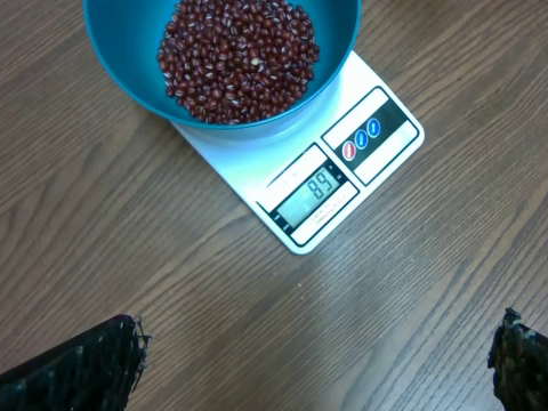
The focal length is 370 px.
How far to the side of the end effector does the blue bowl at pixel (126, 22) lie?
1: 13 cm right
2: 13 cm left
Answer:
2
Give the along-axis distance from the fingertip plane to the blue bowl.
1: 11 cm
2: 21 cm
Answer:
2
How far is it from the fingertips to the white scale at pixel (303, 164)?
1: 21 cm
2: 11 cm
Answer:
1
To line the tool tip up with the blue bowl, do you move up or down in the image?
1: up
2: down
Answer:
1
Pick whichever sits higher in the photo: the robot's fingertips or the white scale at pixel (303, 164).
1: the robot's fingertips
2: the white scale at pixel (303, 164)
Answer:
2
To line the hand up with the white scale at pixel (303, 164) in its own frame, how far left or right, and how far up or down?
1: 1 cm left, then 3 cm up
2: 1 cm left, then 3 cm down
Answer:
2
